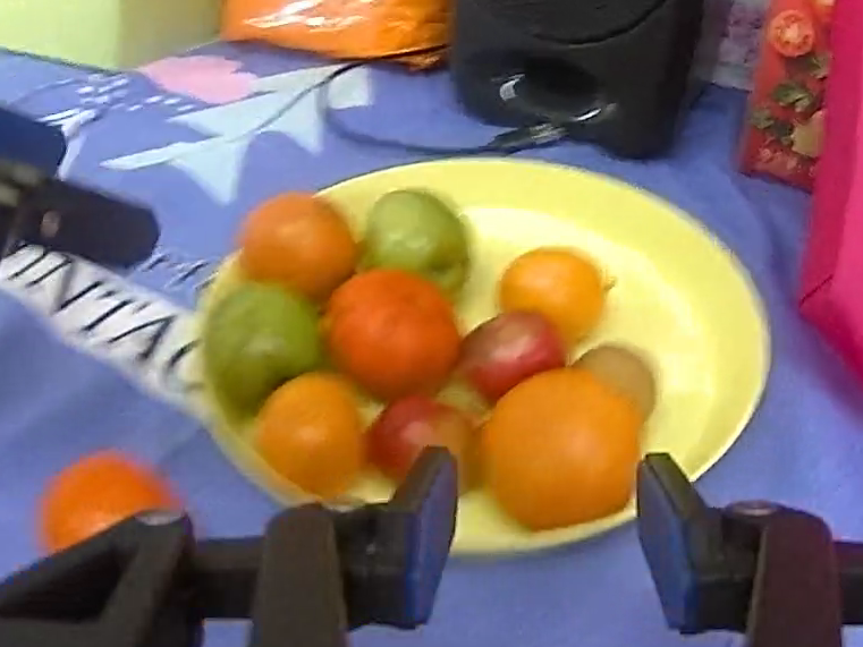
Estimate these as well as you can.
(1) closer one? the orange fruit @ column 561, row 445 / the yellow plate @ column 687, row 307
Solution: The orange fruit is closer.
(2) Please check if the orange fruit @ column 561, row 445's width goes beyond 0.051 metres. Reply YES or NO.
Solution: NO.
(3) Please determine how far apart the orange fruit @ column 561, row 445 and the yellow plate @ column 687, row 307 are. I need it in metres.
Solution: Somewhere around 0.104 metres.
